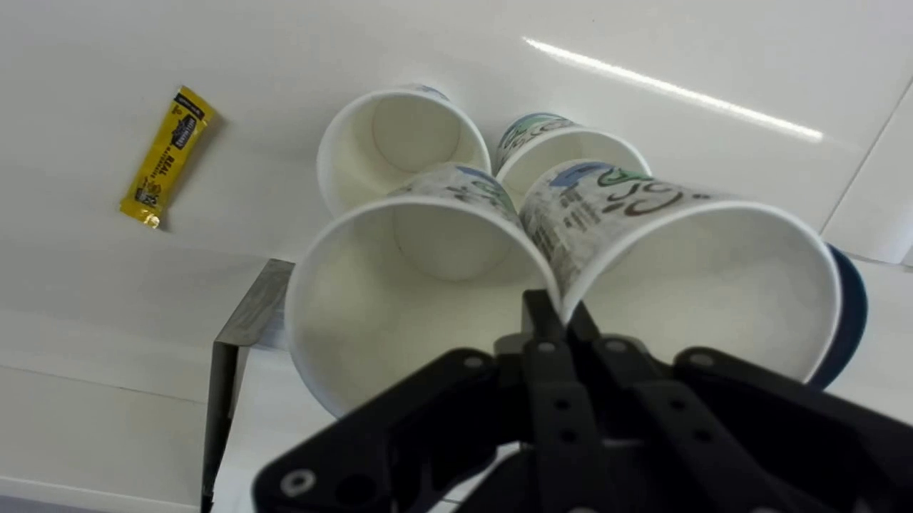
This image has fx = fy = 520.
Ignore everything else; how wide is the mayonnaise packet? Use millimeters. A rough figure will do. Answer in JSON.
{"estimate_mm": 27}
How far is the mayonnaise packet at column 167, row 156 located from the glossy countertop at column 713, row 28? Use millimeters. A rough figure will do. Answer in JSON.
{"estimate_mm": 375}
